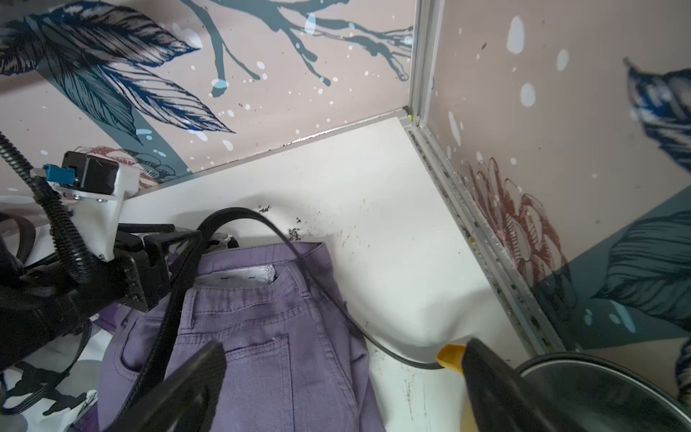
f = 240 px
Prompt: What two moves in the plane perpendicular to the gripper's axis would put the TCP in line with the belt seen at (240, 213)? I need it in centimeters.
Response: left 20.5 cm, down 12.3 cm

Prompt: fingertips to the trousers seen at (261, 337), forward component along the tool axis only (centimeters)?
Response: 13.6 cm

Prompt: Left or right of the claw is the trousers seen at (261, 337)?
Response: left

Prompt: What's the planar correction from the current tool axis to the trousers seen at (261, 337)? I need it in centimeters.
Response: left 10.1 cm, down 16.8 cm

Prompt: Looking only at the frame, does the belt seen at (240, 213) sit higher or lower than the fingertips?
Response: higher

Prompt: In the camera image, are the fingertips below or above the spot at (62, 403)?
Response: above

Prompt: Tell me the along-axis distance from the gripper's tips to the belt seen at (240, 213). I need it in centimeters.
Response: 35.9 cm

